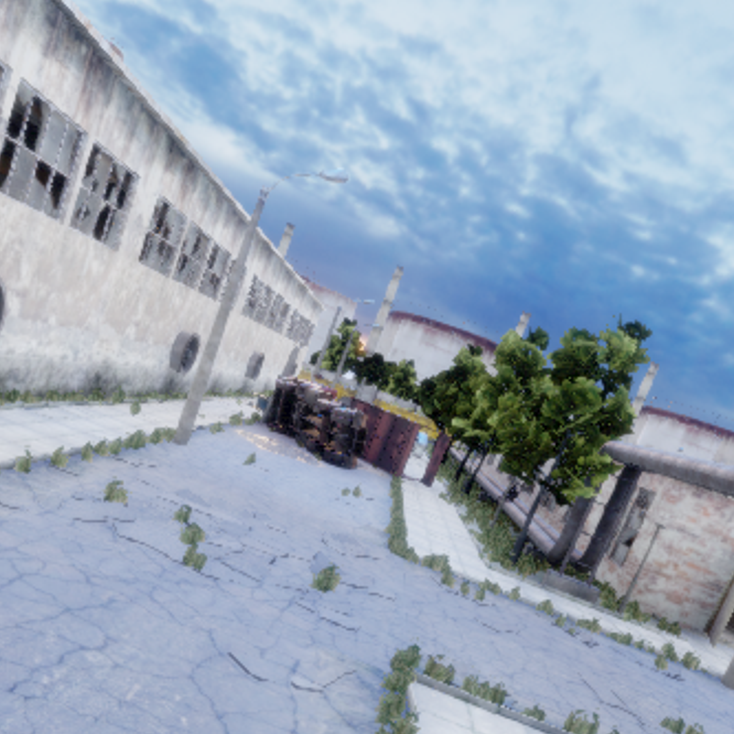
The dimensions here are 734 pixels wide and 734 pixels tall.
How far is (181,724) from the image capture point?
23.8 feet

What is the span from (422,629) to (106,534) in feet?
21.3

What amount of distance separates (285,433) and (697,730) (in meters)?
27.5

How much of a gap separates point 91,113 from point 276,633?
54.3 feet

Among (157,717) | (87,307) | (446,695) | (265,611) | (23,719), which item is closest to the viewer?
(23,719)

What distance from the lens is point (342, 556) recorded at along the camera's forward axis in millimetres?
17237

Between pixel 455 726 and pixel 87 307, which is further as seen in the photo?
pixel 87 307

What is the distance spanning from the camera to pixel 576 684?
1394 centimetres

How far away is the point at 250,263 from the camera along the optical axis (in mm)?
43566

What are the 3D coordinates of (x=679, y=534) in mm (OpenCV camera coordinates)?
(11389, 6293, 25501)

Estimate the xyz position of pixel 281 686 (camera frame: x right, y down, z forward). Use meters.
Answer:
(-1.18, 4.42, 9.02)

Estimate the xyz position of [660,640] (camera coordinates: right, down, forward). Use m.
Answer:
(9.29, 8.77, 21.52)

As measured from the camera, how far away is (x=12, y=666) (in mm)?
7160

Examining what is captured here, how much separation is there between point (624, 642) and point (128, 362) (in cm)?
2159

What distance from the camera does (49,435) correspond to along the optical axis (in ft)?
60.5

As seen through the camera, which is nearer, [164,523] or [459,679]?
[459,679]

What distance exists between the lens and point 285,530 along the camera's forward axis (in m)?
17.7

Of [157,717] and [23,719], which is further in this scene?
[157,717]

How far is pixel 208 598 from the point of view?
36.8 ft

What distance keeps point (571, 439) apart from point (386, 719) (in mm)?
18746

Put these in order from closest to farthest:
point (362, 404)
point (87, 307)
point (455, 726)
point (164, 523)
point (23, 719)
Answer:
1. point (23, 719)
2. point (455, 726)
3. point (164, 523)
4. point (87, 307)
5. point (362, 404)

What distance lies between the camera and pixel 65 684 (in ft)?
23.6

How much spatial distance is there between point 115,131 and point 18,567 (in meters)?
16.6
